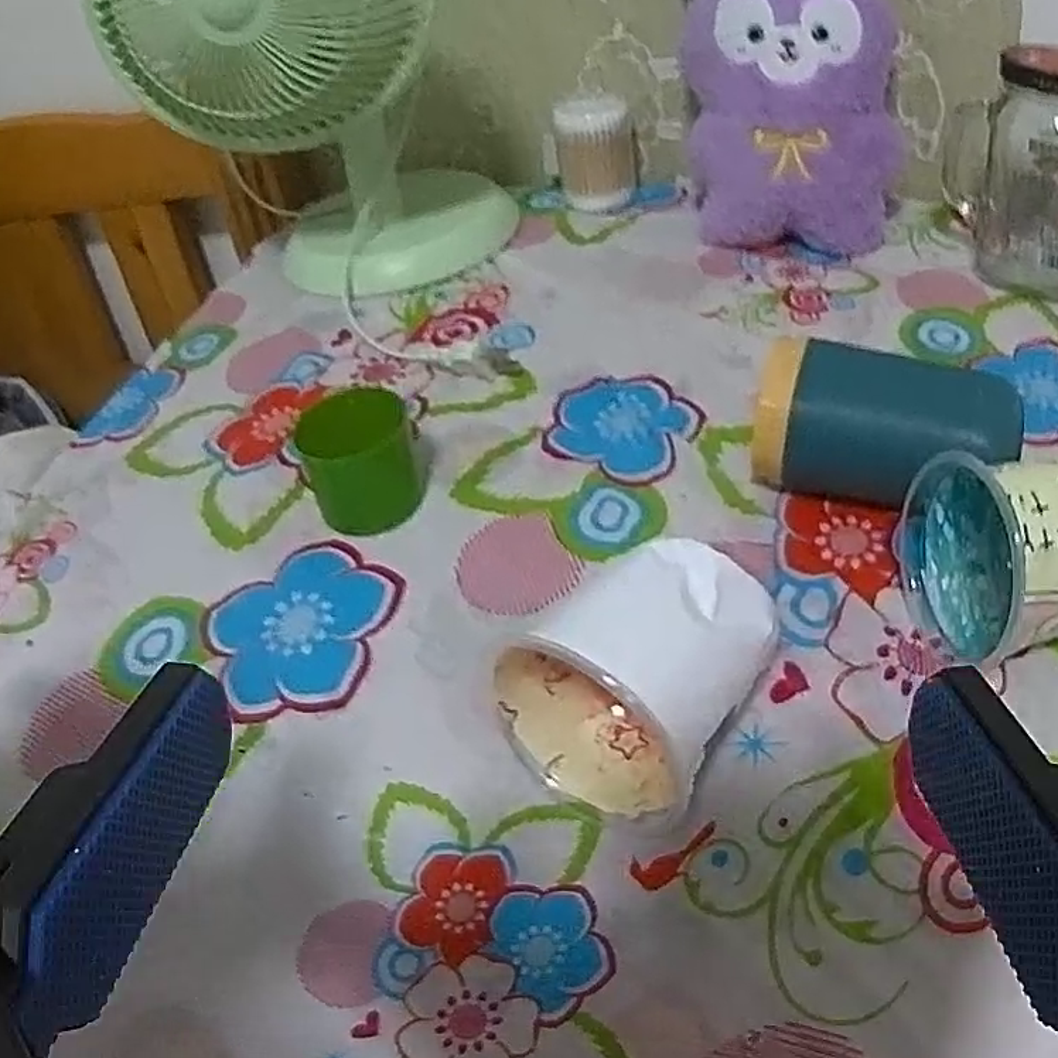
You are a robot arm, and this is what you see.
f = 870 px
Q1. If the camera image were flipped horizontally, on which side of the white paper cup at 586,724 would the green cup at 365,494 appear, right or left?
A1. right

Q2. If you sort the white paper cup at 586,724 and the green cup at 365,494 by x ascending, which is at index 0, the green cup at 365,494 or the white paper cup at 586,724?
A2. the green cup

